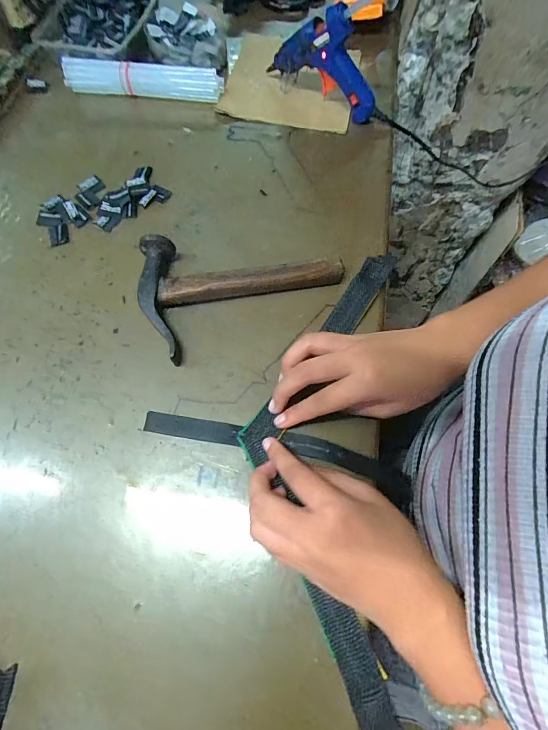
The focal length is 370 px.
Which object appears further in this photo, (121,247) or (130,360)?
(121,247)

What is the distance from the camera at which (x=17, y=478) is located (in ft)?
0.935

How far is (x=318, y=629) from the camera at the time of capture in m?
0.246

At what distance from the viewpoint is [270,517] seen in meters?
0.233

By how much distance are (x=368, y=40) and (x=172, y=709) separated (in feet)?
2.456

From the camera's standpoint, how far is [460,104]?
439mm

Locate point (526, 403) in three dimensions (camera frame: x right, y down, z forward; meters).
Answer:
(0.128, 0.020, 0.185)

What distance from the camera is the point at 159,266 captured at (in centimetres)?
33.8

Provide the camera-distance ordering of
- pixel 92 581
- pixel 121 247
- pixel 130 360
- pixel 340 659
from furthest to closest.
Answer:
pixel 121 247, pixel 130 360, pixel 92 581, pixel 340 659

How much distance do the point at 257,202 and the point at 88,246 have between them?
0.180 m

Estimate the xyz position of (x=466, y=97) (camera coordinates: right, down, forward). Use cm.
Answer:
(22.6, -31.5, 43.1)

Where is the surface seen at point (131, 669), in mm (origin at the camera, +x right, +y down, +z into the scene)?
(-94, 202, 244)

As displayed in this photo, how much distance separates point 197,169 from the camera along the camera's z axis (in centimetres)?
41.3

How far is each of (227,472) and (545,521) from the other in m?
0.202

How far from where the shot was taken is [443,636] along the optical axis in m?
0.206

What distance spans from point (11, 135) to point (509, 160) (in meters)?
0.626

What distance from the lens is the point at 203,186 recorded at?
1.323 feet

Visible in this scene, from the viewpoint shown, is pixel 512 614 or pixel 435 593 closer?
pixel 512 614

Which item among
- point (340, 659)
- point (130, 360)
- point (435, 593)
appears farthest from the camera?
point (130, 360)

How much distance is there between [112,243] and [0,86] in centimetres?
29.3

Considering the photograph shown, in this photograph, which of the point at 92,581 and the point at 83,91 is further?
the point at 83,91

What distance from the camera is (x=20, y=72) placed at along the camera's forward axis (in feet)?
1.532

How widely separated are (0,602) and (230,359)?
0.239 m
